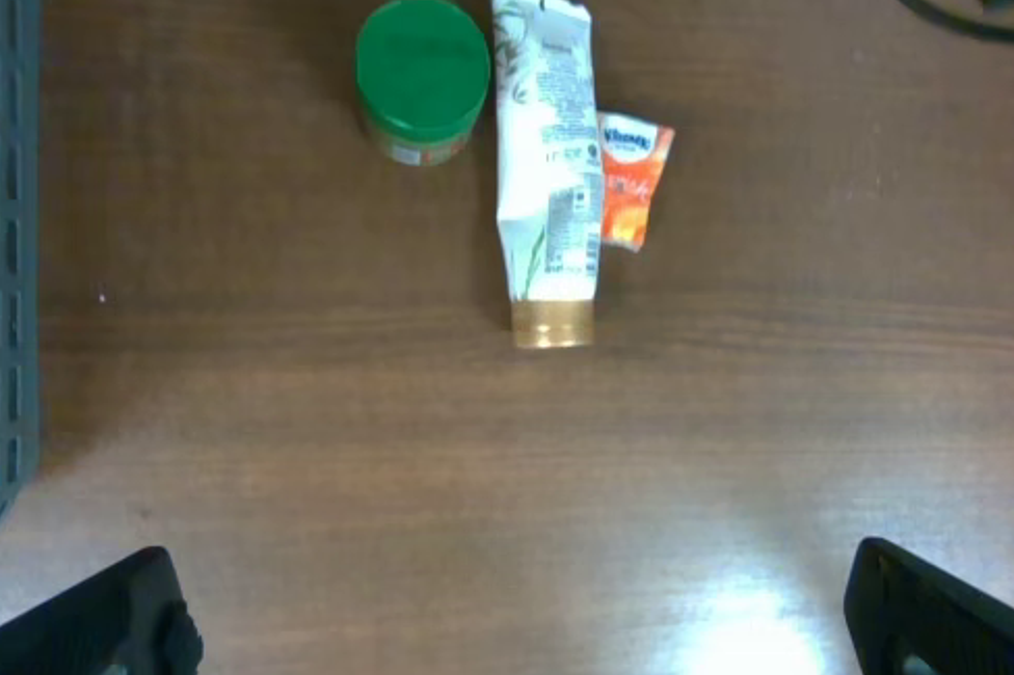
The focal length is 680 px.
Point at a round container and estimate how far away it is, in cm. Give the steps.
Position in the image: (422, 48)
Edge pixels: (358, 82), (489, 82)
Span in pixels = 489 - 358 = 131 px
Real span ≈ 6.4 cm
Depth = focal length × real span / span in pixels = 680 × 6.4 / 131 = 33.2 cm
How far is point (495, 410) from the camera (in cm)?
42.5
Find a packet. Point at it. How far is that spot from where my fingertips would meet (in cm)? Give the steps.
Where the fingertips would meet: pixel (512, 580), depth ≈ 9.5 cm
Packet: pixel (634, 142), depth ≈ 40.7 cm
Forward = object depth - fingertip depth = 40.7 - 9.5 = 31.2 cm
Right of the fingertips ≈ 7.0 cm
Down from the fingertips ≈ -15.4 cm
Total distance = √(forward² + right² + down²) = √(31.2² + 7.0² + (-15.4)²) = 35.5 cm
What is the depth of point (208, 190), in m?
0.394
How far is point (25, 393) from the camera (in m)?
0.364
